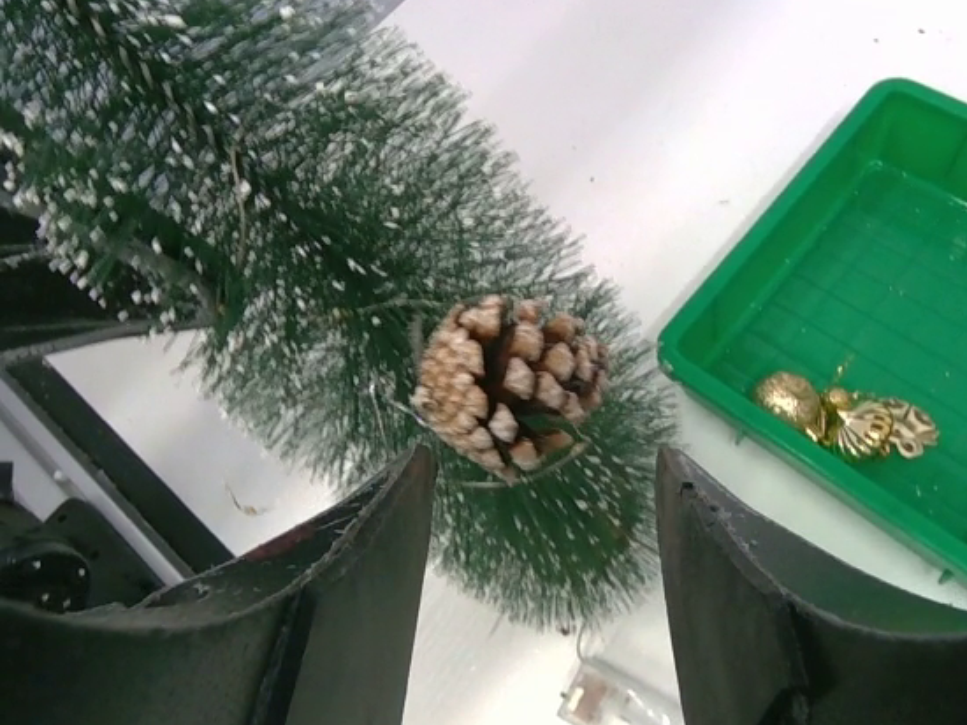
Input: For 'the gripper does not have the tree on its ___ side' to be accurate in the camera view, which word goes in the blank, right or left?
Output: right
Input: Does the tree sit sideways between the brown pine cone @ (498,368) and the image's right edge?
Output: no
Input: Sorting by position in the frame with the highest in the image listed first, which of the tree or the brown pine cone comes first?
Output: the tree
